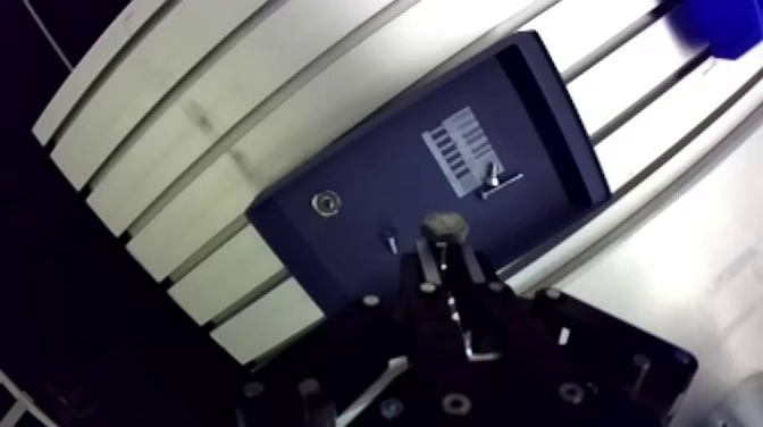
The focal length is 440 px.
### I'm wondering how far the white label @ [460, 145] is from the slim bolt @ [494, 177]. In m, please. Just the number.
0.030

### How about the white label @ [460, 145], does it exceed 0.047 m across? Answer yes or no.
No.

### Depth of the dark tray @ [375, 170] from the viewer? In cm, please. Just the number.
27.9

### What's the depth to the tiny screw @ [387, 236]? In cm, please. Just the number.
29.3

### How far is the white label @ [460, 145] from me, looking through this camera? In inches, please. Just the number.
10.7

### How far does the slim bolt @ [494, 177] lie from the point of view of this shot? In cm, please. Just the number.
27.4

